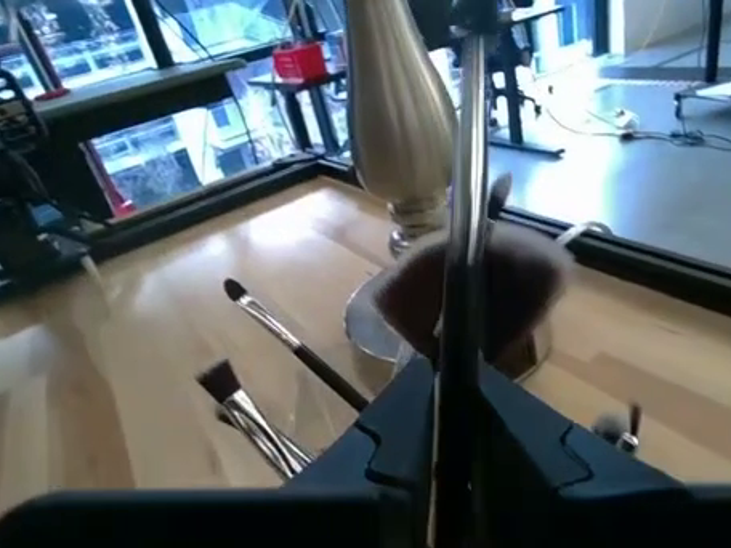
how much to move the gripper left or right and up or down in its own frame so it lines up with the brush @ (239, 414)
Left: 5.9 cm, down: 3.2 cm.
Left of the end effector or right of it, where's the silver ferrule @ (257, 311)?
Left.
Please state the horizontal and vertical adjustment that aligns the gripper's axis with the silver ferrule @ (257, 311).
Left: 13.0 cm, down: 11.0 cm.
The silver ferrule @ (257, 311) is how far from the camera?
42.3 cm.
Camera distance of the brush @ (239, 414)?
15.3 cm.
